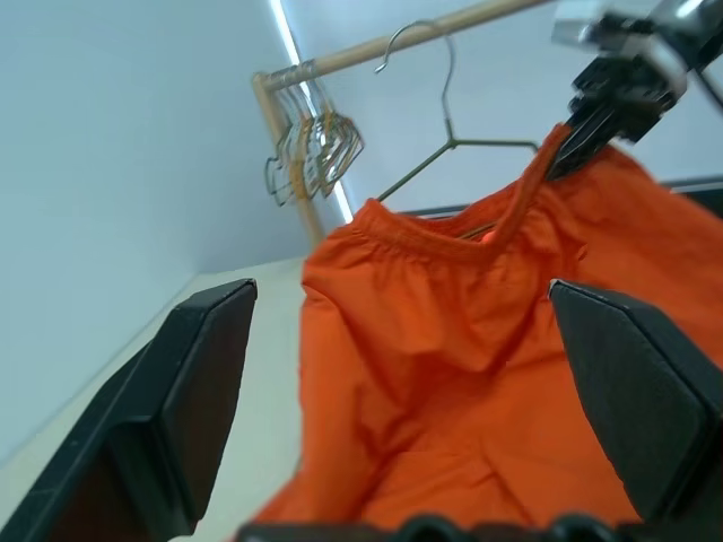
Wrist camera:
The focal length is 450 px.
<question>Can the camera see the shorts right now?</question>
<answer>yep</answer>
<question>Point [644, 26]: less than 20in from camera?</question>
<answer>yep</answer>
